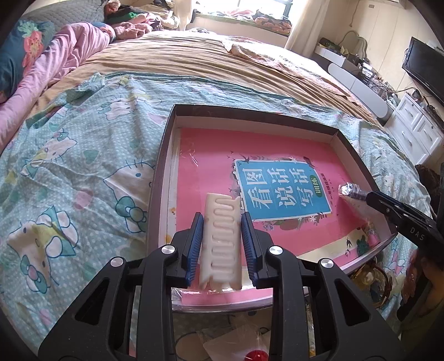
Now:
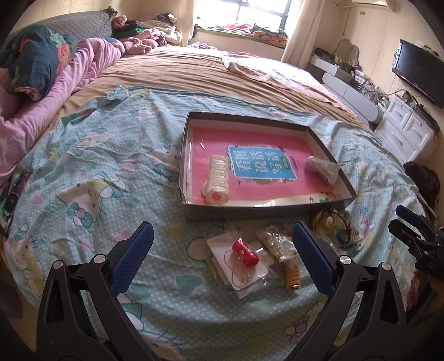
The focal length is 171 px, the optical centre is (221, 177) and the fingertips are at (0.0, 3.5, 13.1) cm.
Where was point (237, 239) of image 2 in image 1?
[252, 345]
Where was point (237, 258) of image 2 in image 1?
out of view
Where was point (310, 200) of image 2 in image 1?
[347, 245]
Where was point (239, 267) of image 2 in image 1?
out of view
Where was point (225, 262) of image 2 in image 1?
out of view
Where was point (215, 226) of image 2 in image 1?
[216, 314]
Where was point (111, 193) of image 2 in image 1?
[60, 248]
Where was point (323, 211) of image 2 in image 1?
[364, 265]
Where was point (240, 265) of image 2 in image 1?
out of view
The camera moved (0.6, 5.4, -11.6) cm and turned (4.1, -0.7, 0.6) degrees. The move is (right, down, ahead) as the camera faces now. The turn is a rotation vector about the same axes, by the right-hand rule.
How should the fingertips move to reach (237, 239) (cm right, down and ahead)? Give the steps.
Match in image 1: (252, 345)
Lens distortion: too large to triangulate
Depth by eye ≈ 18.5 cm
Right of the camera ≈ 1.8 cm
Down from the camera ≈ 7.0 cm
From the fingertips = (right, down, depth) - fingertips = (1.8, 7.0, 18.5) - (0.0, 3.5, 13.1) = (1.8, 3.5, 5.4) cm
Between the fingers? no
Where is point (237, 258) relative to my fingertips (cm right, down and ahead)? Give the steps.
Match in image 1: out of view, so can't triangulate
Depth by eye ≈ 16.1 cm
Right of the camera ≈ 1.6 cm
Down from the camera ≈ 8.3 cm
From the fingertips = (right, down, depth) - fingertips = (1.6, 8.3, 16.1) - (0.0, 3.5, 13.1) = (1.6, 4.8, 3.0) cm
Between the fingers? no
